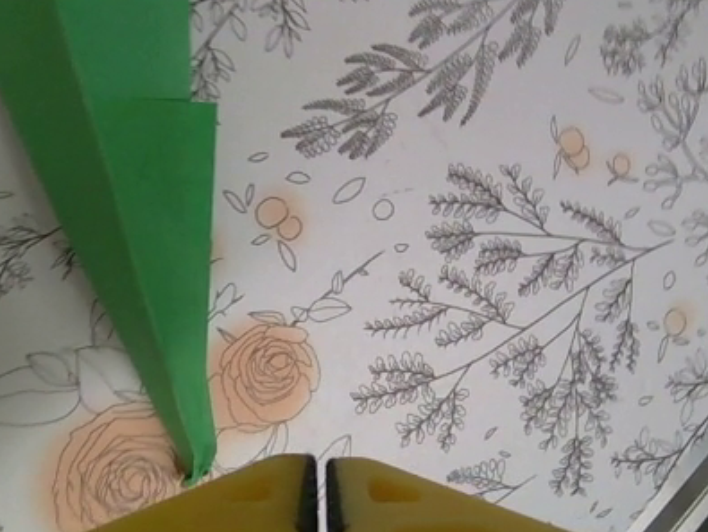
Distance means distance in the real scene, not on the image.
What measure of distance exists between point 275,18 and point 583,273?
4.78 inches

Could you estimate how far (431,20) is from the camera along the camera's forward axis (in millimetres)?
203

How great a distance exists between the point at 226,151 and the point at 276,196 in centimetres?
1.8

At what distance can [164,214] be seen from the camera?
16.6 cm

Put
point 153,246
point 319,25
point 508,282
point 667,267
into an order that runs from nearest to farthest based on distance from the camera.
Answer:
point 153,246, point 319,25, point 508,282, point 667,267

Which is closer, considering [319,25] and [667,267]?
[319,25]

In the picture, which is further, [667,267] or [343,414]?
[667,267]

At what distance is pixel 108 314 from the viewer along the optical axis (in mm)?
165

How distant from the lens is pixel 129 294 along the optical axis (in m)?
0.161

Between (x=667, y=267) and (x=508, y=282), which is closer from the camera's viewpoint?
(x=508, y=282)

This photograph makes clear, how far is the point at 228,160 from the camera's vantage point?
0.179 metres

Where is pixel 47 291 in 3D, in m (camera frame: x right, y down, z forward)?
(-0.073, 0.006, 0.161)

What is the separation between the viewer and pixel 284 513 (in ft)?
0.244

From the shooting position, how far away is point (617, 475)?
22.6 centimetres

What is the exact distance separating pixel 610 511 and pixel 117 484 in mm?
150

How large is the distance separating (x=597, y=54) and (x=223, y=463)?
170 mm

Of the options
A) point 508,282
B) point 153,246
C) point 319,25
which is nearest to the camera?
point 153,246

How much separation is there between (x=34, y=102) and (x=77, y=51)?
0.016m

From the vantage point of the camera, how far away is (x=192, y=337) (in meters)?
0.170

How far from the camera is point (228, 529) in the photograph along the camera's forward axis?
2.80 inches

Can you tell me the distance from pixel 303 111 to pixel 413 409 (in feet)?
0.287

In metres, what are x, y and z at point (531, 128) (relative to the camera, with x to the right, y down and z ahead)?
(0.054, -0.043, 0.216)

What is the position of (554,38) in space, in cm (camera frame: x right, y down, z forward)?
(6.3, -7.2, 22.1)
